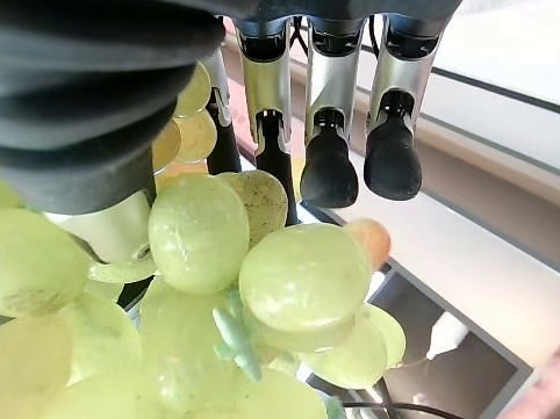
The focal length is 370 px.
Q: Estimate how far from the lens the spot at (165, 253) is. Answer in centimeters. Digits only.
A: 9
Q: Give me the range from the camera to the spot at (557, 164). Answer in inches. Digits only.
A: 43
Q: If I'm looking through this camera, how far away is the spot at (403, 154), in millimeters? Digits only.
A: 133
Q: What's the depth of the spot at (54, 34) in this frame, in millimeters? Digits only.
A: 42
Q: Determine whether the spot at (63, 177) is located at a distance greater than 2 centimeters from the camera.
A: yes
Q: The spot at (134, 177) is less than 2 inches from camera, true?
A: no
